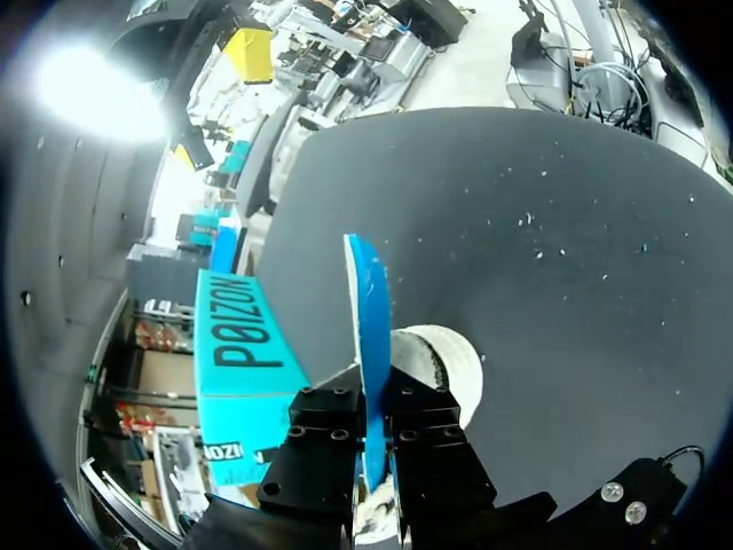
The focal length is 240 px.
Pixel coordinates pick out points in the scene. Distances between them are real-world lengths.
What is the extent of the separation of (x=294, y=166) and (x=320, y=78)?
2986 millimetres

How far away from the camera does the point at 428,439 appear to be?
0.214 feet

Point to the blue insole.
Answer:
(367,309)

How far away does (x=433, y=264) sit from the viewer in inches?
7.58

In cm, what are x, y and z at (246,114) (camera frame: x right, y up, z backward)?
(-238.0, 315.5, -328.9)

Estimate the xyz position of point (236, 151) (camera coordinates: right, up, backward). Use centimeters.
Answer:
(-152.9, 145.1, -211.2)

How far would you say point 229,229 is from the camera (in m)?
1.194

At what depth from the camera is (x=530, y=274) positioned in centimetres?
13.2

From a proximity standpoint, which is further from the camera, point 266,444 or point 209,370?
point 266,444

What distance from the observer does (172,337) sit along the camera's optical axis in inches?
112.74

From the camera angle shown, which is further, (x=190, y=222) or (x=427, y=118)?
(x=190, y=222)

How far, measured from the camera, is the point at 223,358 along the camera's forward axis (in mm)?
273

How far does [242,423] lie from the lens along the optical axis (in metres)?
0.246

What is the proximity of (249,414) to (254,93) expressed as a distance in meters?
4.768

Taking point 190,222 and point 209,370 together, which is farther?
point 190,222

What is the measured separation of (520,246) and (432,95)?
162.1 centimetres

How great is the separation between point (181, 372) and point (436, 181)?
4.290 metres

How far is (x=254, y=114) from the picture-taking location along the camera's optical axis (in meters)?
3.332
